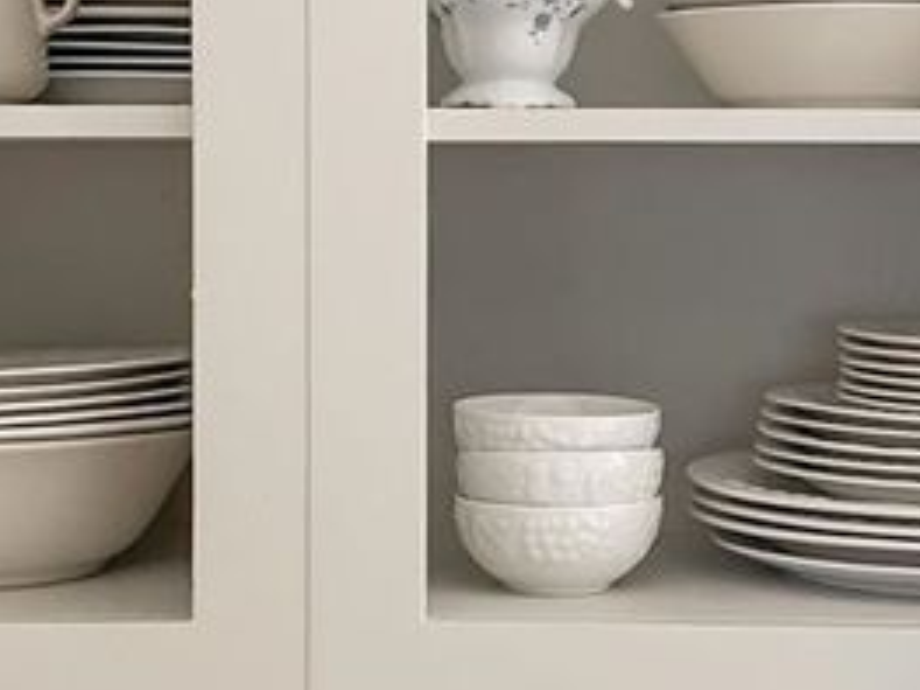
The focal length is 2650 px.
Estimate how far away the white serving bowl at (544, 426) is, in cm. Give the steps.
Edges: (451, 420), (662, 425)
Actual span ≈ 10.1 cm
Apparent span = √((662 - 451)² + (425 - 420)²) = 211 px
Depth = focal length × actual span / apparent span = 2650 × 10.1 / 211 = 126.8 cm
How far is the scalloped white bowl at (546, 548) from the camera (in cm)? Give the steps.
Edges: (454, 527), (662, 525)
Actual span ≈ 10.0 cm
Apparent span = √((662 - 454)² + (527 - 525)²) = 208 px
Depth = focal length × actual span / apparent span = 2650 × 10.0 / 208 = 127.4 cm
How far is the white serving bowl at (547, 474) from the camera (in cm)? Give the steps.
Edges: (454, 479), (663, 477)
Actual span ≈ 10.0 cm
Apparent span = √((663 - 454)² + (479 - 477)²) = 209 px
Depth = focal length × actual span / apparent span = 2650 × 10.0 / 209 = 126.8 cm
